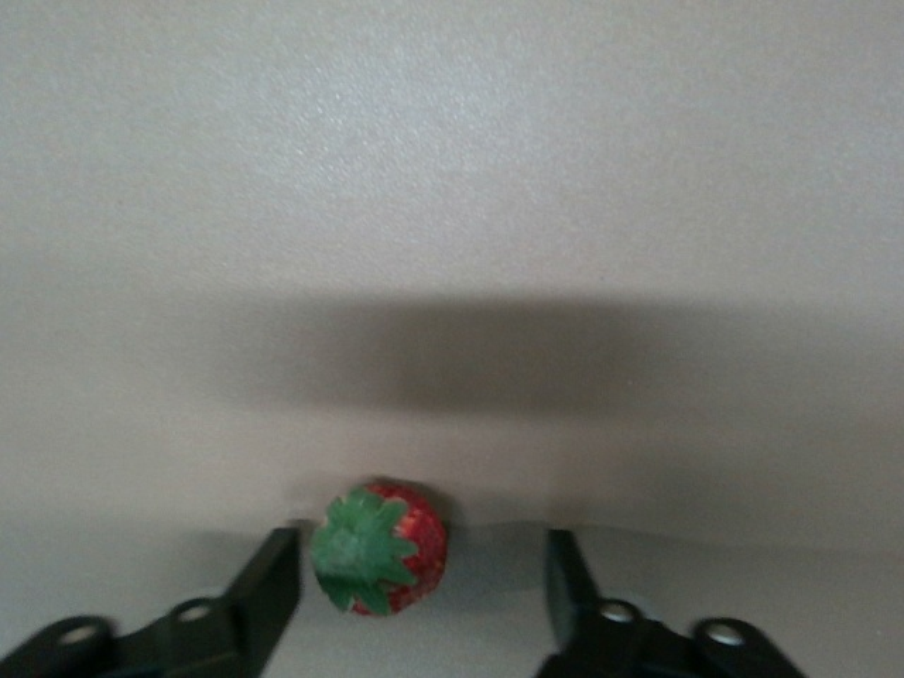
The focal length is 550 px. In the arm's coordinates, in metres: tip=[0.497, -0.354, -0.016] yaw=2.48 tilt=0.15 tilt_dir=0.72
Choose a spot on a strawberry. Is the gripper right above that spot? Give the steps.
Strawberry: pixel (379, 551)
Spot straight below the gripper: (422, 552)
Offset right in the picture: about -0.007 m
Offset up in the picture: about 0.021 m
Picture right, in the arm's axes = (cos(yaw), sin(yaw)) = (cos(2.48), sin(2.48)) = (-0.789, 0.614)
Picture up, in the arm's axes = (-sin(yaw), cos(yaw)) = (-0.614, -0.789)
Move = offset right * picture right + offset up * picture up = -0.007 * (-0.789, 0.614) + 0.021 * (-0.614, -0.789) = (-0.007, -0.021) m
Target = tip + move = (0.497, -0.354) + (-0.007, -0.021) = (0.490, -0.375) m
Length of the move = sqrt((-0.007)^2 + (-0.021)^2) = 0.022 m
Lined up (within 0.02 m)? 0.022 >= 0.02, so no
